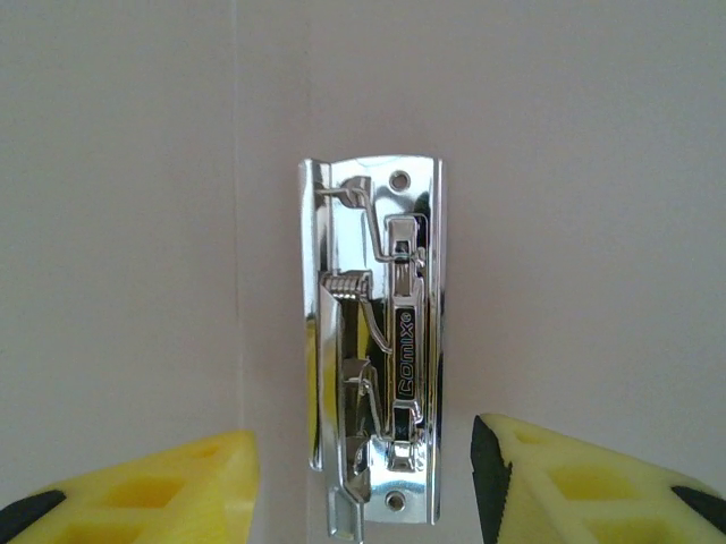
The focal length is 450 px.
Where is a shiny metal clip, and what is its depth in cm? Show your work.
Position in the image: (371, 210)
Edge pixels: (307, 351), (440, 347)
Apparent span = √((440 - 307)² + (351 - 347)²) = 133 px
Physical span ≈ 3.5 cm
Depth = focal length × physical span / apparent span = 450 × 3.5 / 133 = 11.8 cm
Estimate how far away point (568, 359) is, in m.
0.121
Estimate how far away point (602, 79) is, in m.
0.113
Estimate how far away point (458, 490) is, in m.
0.127
